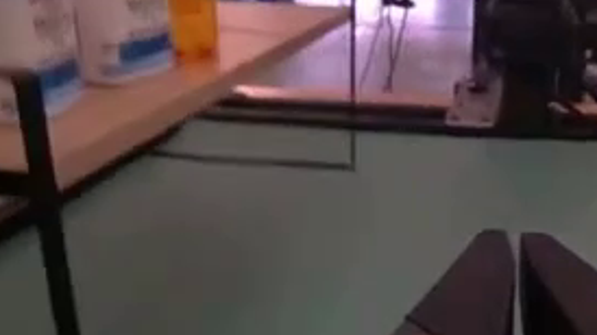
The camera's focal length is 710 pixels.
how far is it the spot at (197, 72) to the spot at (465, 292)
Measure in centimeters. Looks like 34 centimeters.
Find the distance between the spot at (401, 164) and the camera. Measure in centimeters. Depth: 68 centimeters.
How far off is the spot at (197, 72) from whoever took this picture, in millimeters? It's roughly 405 millimeters from the lens.
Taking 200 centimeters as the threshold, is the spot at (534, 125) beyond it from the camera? Nope.
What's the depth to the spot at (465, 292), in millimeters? That's 81 millimeters.
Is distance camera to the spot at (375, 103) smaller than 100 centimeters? Yep.
